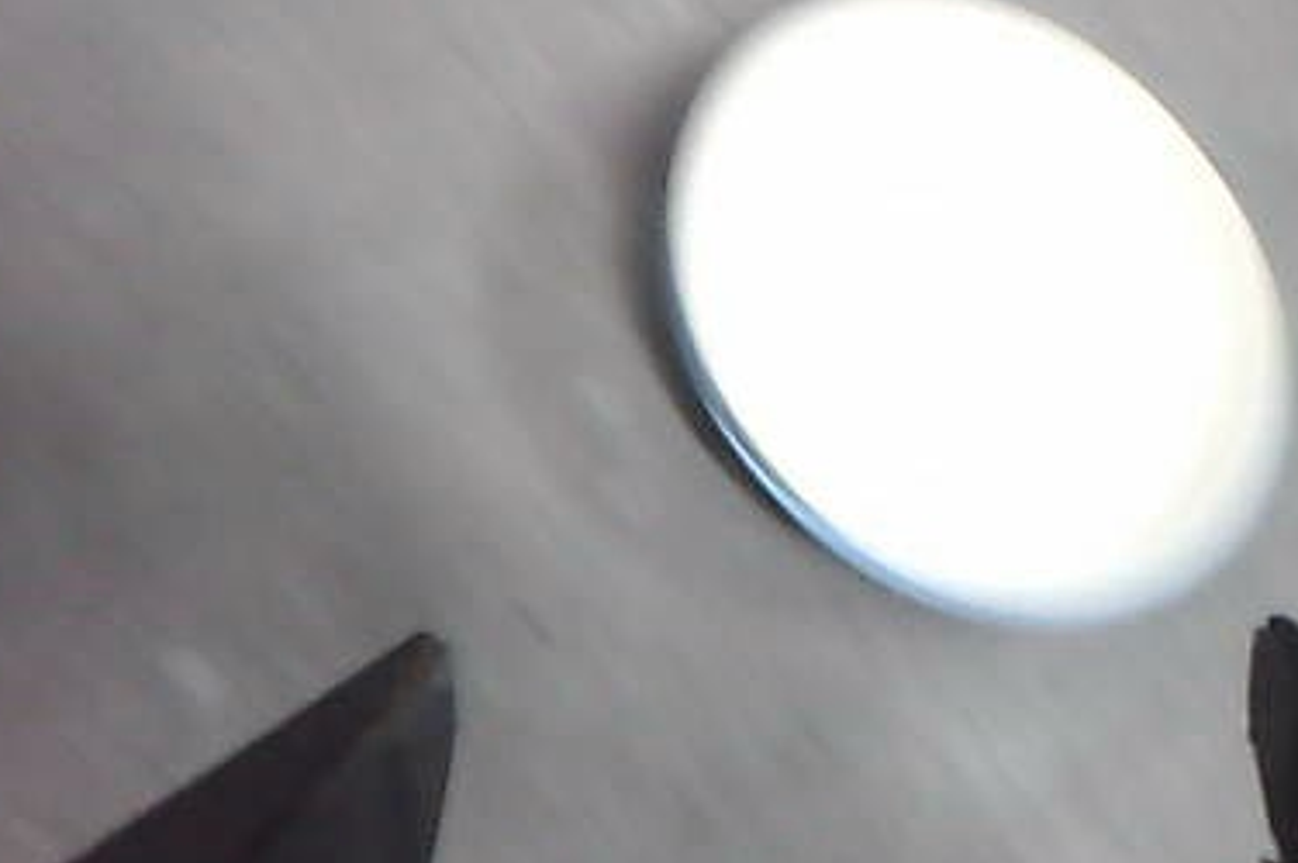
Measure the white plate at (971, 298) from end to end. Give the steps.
Actual size ≈ 22.6 cm
Edge pixels: (723, 58), (1223, 558)
Size in the image = √((1223 − 723)² + (558 − 58)²) = 707 px
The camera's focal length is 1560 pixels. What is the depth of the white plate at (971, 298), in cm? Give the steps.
Depth = focal length × actual size / size in the image = 1560 × 22.6 / 707 = 49.9 cm
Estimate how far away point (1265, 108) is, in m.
0.60
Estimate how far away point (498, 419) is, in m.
0.43
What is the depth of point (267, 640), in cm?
38.6
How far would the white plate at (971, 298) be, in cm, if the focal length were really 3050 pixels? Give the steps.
Depth = focal length × actual size / size in the image = 3050 × 22.6 / 707 = 97.5 cm
